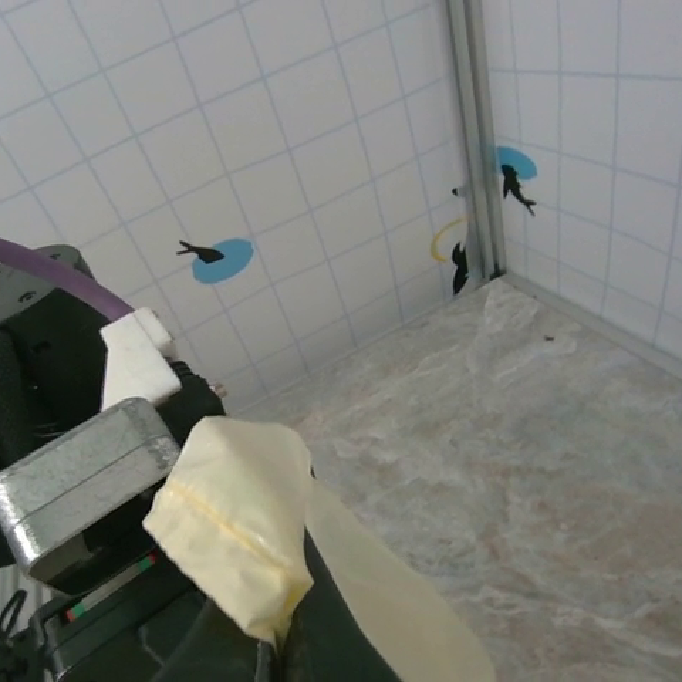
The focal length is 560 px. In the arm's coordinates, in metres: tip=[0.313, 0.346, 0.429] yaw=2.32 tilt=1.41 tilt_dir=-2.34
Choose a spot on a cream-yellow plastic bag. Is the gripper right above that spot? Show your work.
Cream-yellow plastic bag: pixel (236, 503)
Spot straight below the gripper: (274, 544)
Offset right in the picture ~ 0.001 m
Offset up in the picture ~ -0.008 m, ignoring height (the point only appears above the landing spot because of the viewpoint)
Picture right, in the arm's axes = (cos(yaw), sin(yaw)) = (cos(2.32), sin(2.32)) = (-0.681, 0.732)
Picture up, in the arm's axes = (-sin(yaw), cos(yaw)) = (-0.732, -0.681)
Move = offset right * picture right + offset up * picture up = 0.001 * (-0.681, 0.732) + (-0.008) * (-0.732, -0.681) = (0.005, 0.006) m
Goal = tip + move = (0.313, 0.346) + (0.005, 0.006) = (0.318, 0.352) m
Length of the move = sqrt(0.005**2 + 0.006**2) = 0.008 m
Lined up (within 0.02 m)? 0.008 < 0.02, so yes
